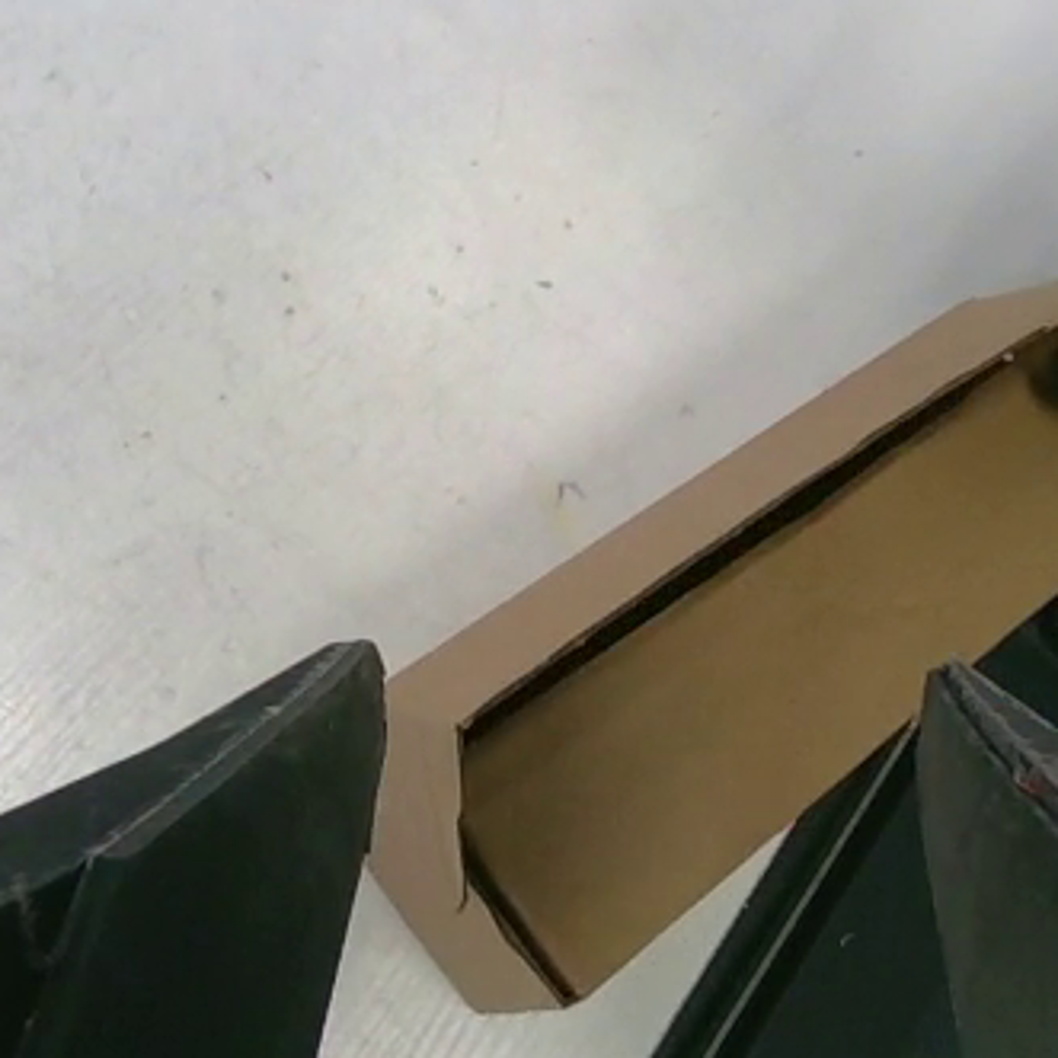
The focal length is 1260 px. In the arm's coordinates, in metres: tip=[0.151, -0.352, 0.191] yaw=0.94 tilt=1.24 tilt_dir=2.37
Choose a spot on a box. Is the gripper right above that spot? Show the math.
Box: pixel (605, 746)
Spot straight below the gripper: (471, 776)
Error right in the picture ≈ 0.024 m
Error up in the picture ≈ 0.006 m
Picture right, in the arm's axes = (cos(yaw), sin(yaw)) = (cos(0.94), sin(0.94)) = (0.590, 0.808)
Picture up, in the arm's axes = (-sin(yaw), cos(yaw)) = (-0.808, 0.590)
Move = error right × picture right + error up × picture up = 0.024 × (0.590, 0.808) + 0.006 × (-0.808, 0.590) = (0.009, 0.023) m
Target = tip + move = (0.151, -0.352) + (0.009, 0.023) = (0.160, -0.329) m
Length of the move = √(0.009² + 0.023²) = 0.025 m
Lined up (within 0.02 m)? 0.025 ≥ 0.02, so no
